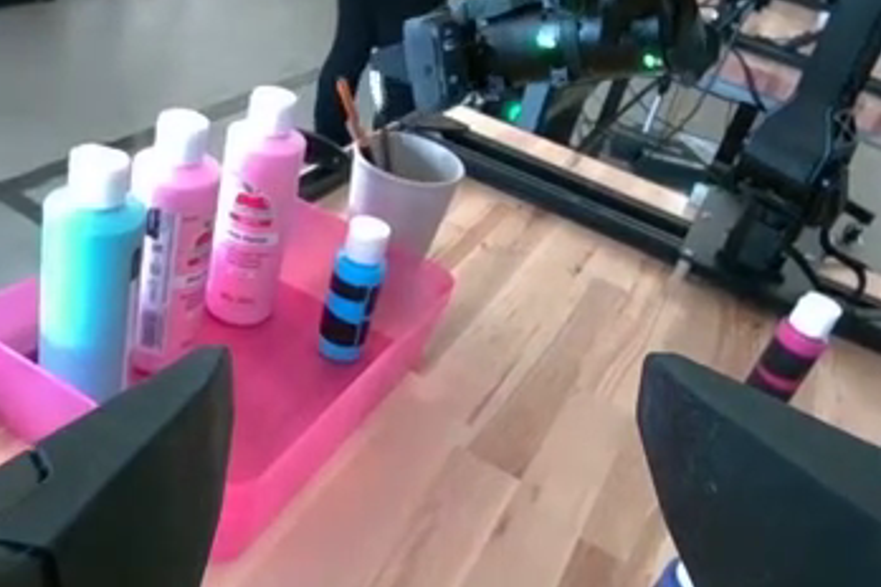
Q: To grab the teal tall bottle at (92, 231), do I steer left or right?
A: left
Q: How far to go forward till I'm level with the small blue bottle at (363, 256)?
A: 391mm
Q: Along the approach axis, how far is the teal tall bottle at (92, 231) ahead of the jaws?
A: 272mm
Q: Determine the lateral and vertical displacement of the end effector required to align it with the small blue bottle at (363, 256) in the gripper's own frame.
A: 12mm to the left / 120mm down
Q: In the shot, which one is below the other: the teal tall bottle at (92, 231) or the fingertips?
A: the fingertips
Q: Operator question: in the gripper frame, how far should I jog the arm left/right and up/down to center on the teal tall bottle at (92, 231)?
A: 140mm to the left / 64mm down
